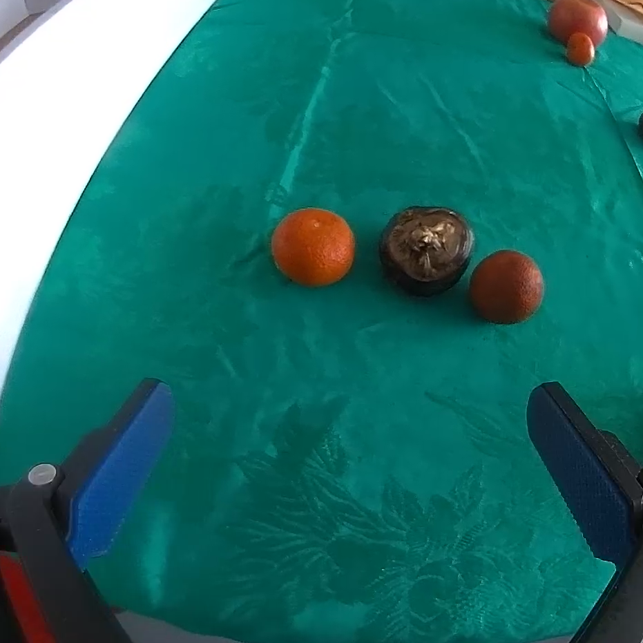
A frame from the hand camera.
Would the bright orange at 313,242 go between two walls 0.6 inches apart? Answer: No
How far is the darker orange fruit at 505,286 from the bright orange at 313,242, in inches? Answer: 3.1
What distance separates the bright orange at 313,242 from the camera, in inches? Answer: 6.7
